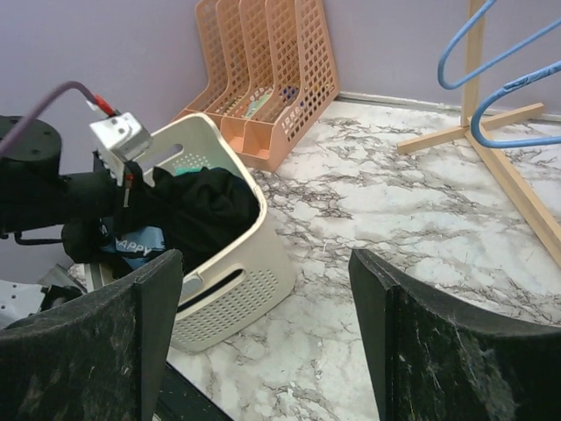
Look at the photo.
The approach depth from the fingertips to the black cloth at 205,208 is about 24.6cm.
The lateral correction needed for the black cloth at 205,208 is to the left.
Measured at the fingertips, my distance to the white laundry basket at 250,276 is 34.0cm.
